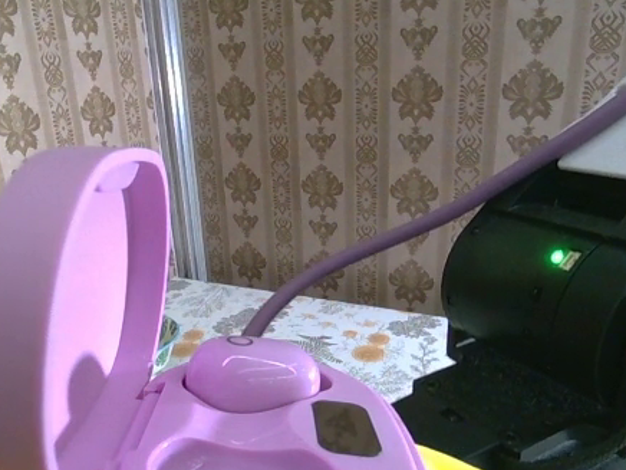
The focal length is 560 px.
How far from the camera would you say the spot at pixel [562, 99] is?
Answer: 711 millimetres
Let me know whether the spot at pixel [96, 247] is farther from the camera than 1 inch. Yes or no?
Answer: yes
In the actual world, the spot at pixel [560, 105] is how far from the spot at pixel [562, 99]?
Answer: 7 millimetres
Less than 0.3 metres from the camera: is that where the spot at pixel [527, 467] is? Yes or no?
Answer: yes
